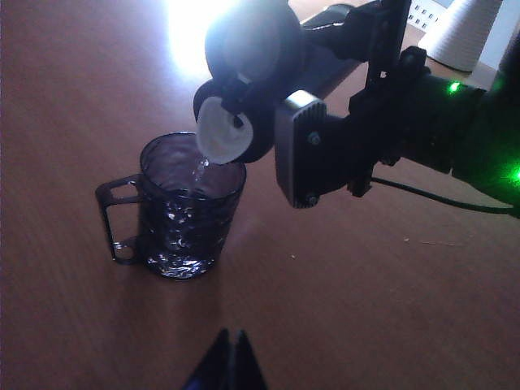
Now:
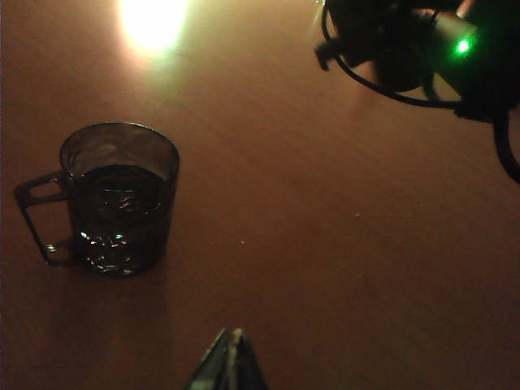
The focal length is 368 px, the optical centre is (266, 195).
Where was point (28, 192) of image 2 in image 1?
[108, 192]
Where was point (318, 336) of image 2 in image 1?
[363, 358]
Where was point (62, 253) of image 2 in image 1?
[128, 251]
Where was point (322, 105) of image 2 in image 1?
hidden
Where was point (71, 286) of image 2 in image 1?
[134, 283]
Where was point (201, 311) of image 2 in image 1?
[251, 320]
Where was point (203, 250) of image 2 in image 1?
[254, 260]
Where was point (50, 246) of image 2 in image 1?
[118, 244]
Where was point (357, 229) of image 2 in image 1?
[406, 254]
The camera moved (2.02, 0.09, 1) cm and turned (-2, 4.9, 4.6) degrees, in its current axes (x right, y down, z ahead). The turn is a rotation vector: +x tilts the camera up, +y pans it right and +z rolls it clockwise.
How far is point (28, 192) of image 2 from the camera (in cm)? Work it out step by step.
In image 1: (108, 192)
Lens distortion: small
Without the rotation = (108, 192) rotated by (2, -4.9, -4.6) degrees = (69, 193)
Disparity in x = 69 - 28 = 41 px
Pixels from centre = 69 - 266 = -197 px
Depth = (focal length × move right - pixels from centre × move ahead) / disparity = (368 × 2.02 - (-197) × 1) / 41 = (743.36 - (-197)) / 41 = 940.36 / 41 = 22.9 cm
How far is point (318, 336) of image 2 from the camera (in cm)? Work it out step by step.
In image 1: (363, 358)
Lens distortion: small
Without the rotation = (363, 358) rotated by (2, -4.9, -4.6) degrees = (341, 333)
Disparity in x = 341 - 318 = 23 px
Pixels from centre = 341 - 266 = 75 px
Depth = (focal length × move right - pixels from centre × move ahead) / disparity = (368 × 2.02 - 75 × 1) / 23 = (743.36 - 75) / 23 = 668.36 / 23 = 29.1 cm
